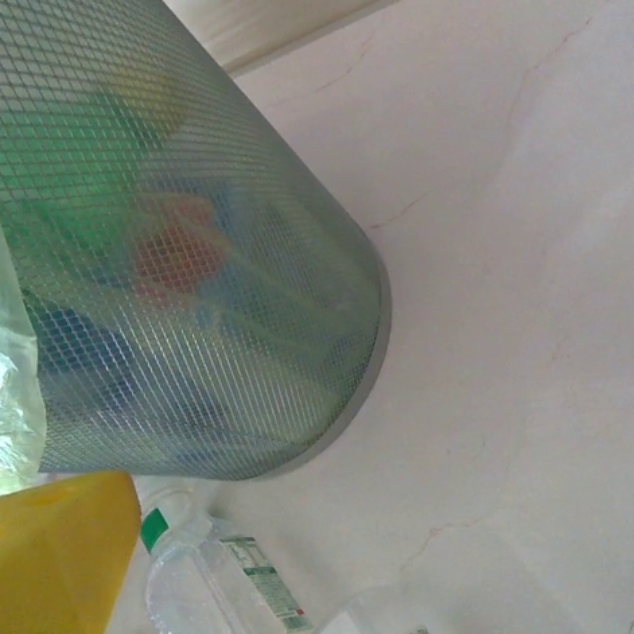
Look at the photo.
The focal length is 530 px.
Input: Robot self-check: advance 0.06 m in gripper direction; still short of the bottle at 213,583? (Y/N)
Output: Y.
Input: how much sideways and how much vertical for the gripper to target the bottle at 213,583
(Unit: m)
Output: Move 0.100 m left and 0.188 m down to align with the bottle at 213,583.
